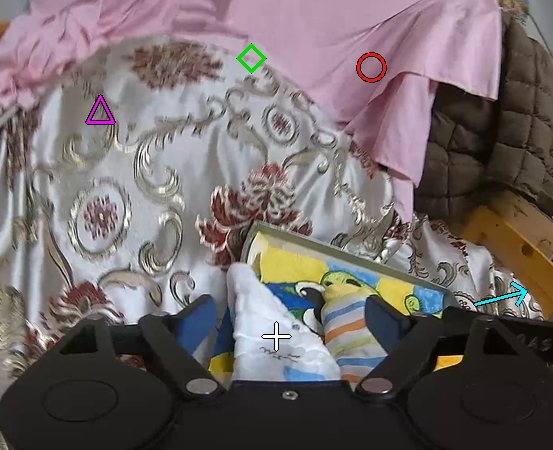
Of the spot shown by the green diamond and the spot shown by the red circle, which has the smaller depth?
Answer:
The spot shown by the green diamond
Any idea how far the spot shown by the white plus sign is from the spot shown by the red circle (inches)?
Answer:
About 30.6 inches
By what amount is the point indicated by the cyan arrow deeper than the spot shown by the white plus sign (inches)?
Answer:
About 7.5 inches
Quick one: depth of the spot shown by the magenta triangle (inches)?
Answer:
About 11.6 inches
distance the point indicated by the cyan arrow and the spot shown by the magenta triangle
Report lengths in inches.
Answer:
About 28.4 inches
